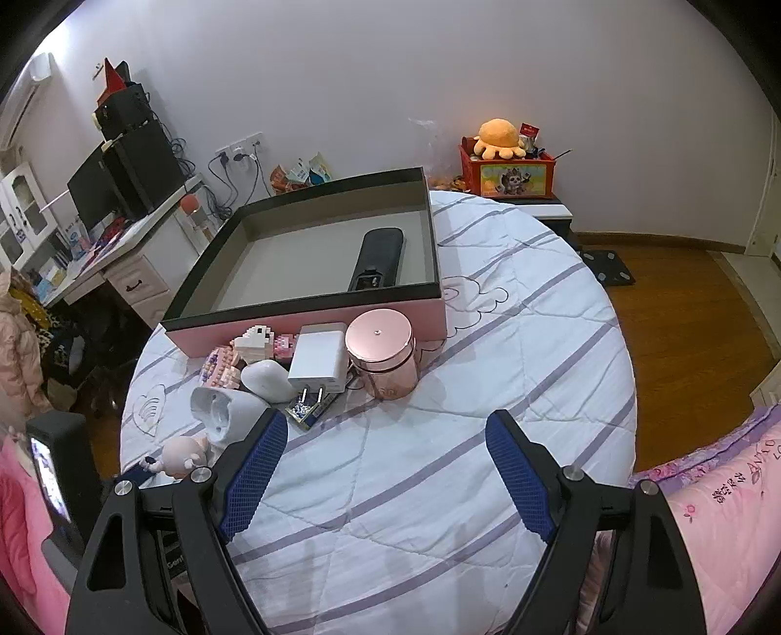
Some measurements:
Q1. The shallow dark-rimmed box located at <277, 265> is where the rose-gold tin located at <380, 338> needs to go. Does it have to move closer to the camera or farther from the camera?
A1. Farther

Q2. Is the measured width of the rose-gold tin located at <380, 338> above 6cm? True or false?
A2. False

